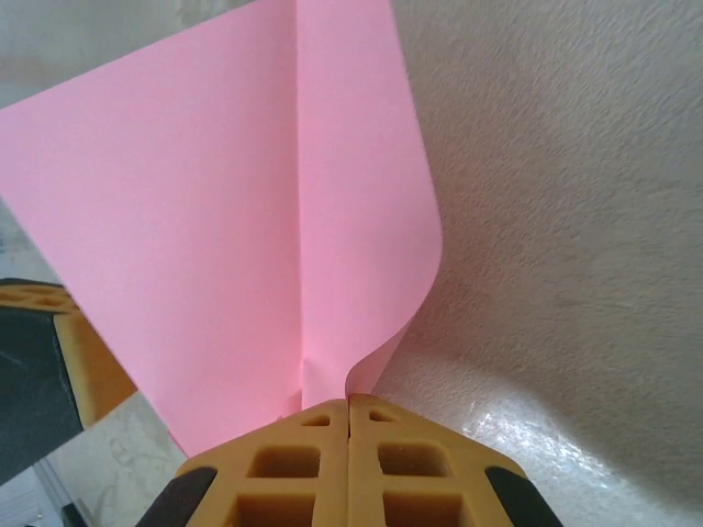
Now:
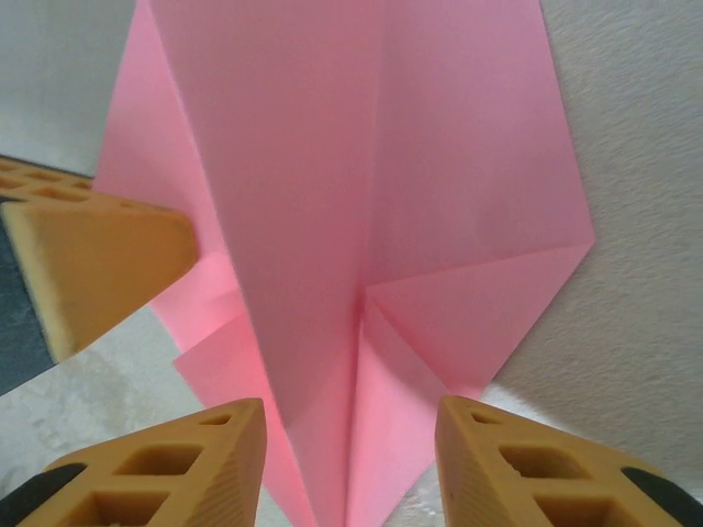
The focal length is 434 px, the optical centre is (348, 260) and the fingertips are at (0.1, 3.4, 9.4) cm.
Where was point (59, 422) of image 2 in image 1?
[125, 439]
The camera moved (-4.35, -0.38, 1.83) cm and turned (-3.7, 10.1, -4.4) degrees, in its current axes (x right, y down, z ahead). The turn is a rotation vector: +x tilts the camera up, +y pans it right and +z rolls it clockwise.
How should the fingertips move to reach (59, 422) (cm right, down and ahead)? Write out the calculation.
Same point in image 1: (125, 439)
Lens distortion: small
Corrected for the turn = (125, 439) rotated by (3.7, -10.1, 4.4) degrees = (11, 404)
Shift in x = 11 − 59 = -48 px
Pixels from centre = 11 − 348 = -337 px
Depth = (focal length × move right − pixels from centre × move ahead) ÷ shift = (434 × (-4.35) − (-337) × 1.83) ÷ (-48) = (-1887.9 − (-616.71)) ÷ (-48) = -1271.19 ÷ (-48) = 26.5 cm
Right of the camera ≈ -17.9 cm
Down from the camera ≈ 10.0 cm
Offset = (right, down, depth) − fingertips = (-17.9, 10.0, 26.5) − (0.1, 3.4, 9.4) = (-18.0, 6.6, 17.1) cm
Between the fingers? no
